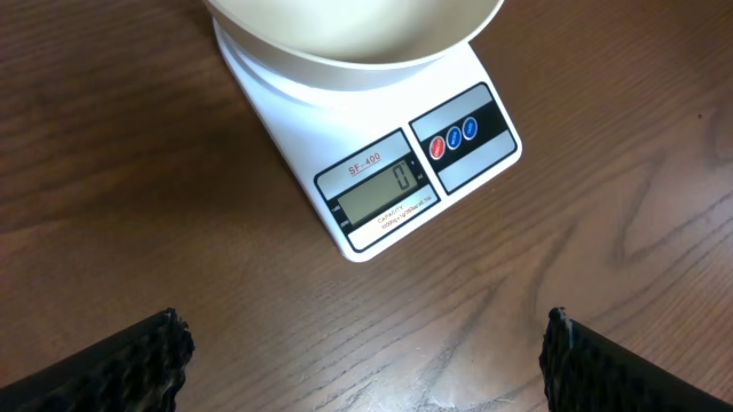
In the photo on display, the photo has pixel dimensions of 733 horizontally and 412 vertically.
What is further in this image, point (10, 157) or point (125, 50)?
point (125, 50)

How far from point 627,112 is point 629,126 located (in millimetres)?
12

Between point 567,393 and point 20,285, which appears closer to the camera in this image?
point 567,393

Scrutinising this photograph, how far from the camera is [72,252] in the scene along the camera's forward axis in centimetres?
20.7

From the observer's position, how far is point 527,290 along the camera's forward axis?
0.875 ft

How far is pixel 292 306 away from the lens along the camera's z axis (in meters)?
0.229

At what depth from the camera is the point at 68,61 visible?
0.221 meters

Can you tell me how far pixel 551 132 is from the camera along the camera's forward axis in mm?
292

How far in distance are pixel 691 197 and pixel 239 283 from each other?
36.9 centimetres

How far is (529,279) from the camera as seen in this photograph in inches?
10.57

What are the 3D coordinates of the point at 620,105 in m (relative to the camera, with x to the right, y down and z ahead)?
(0.213, -0.085, 0.312)

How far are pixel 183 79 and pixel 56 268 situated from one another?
0.431 ft

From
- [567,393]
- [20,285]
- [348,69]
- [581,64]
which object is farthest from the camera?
[581,64]

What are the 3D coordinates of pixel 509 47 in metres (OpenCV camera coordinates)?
(0.112, -0.127, 0.295)

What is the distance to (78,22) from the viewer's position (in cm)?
22.6

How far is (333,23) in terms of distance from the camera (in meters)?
0.219

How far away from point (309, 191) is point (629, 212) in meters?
0.257
